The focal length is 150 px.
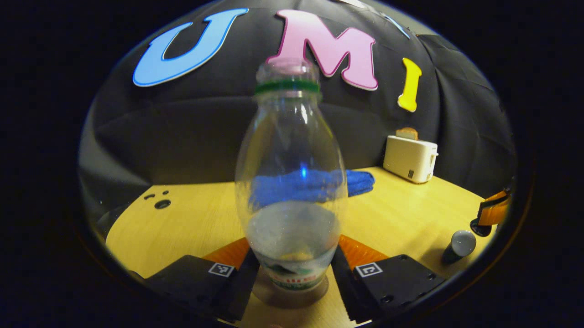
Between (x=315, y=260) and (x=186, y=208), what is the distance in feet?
1.048

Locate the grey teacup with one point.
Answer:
(460, 243)

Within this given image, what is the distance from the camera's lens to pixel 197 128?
0.906ft

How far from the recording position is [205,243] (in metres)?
0.183

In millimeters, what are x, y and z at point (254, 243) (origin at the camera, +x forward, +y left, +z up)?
(83, 27, -57)

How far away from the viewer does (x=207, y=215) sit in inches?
9.94

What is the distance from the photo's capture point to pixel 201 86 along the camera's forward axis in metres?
0.227

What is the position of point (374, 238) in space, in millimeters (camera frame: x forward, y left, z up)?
(203, -138, -143)

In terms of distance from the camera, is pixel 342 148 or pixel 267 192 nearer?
pixel 267 192

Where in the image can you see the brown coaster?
[267,296]

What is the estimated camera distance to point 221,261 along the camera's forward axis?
7.9cm

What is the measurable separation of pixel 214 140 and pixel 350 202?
1.184ft

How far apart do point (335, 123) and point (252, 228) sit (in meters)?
0.378

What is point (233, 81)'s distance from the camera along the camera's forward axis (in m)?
0.247

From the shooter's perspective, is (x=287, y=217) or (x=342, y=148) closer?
(x=287, y=217)

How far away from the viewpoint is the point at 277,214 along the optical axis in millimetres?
78

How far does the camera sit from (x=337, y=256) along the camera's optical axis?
0.094m

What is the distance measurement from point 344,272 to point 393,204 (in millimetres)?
313

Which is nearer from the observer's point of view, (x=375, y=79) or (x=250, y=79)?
(x=250, y=79)

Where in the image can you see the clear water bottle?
[292,182]
